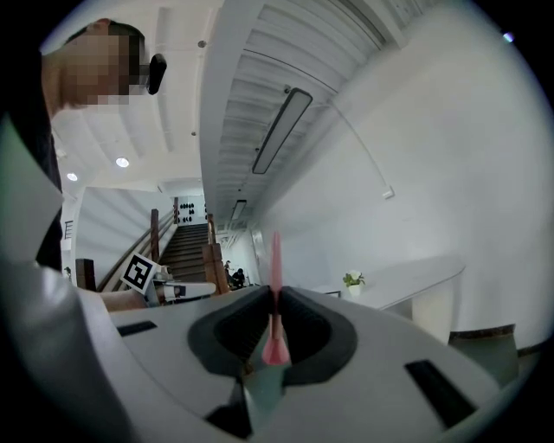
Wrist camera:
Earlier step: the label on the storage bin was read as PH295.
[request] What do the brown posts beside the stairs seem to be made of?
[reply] The brown posts by the stairs seem to be made of wood.
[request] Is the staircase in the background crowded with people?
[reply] No, nobody can be seen on the staircase.
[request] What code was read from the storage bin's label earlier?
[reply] The storage bin's label was read as PH295.
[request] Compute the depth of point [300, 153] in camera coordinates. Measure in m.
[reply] Around 1.82 metres
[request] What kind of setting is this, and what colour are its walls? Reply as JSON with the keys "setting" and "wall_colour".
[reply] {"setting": "indoor room with a staircase", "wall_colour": "white"}
